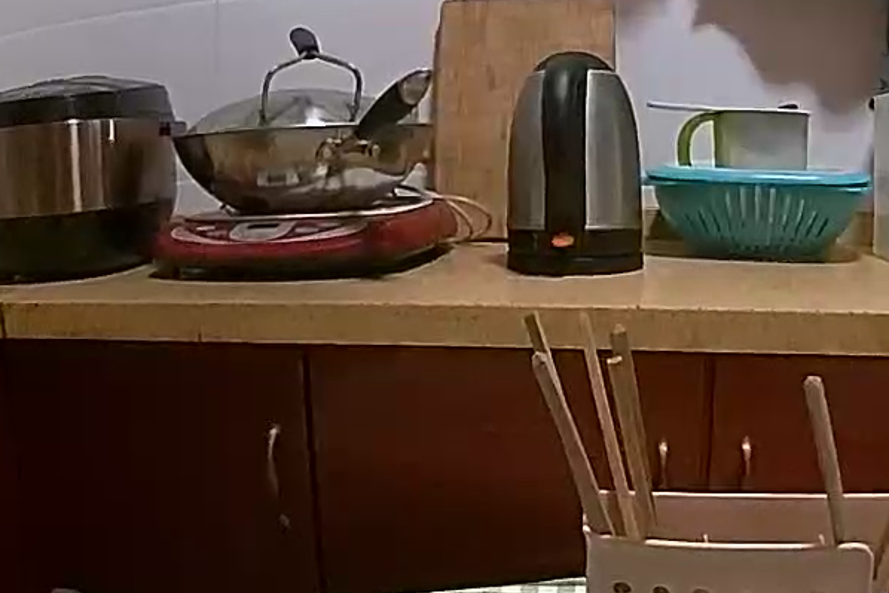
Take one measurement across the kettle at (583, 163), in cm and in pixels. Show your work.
True size ≈ 14.1 cm
Endpoints: (509, 163), (641, 163)
Apparent size = 641 − 509 = 132 px
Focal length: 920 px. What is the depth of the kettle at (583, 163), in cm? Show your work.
Depth = focal length × true size / apparent size = 920 × 14.1 / 132 = 98.3 cm
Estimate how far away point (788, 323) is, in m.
0.75
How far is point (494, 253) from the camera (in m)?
1.14
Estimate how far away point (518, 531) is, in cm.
83.6
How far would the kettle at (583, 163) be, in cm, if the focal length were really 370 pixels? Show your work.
Depth = focal length × true size / apparent size = 370 × 14.1 / 132 = 39.5 cm
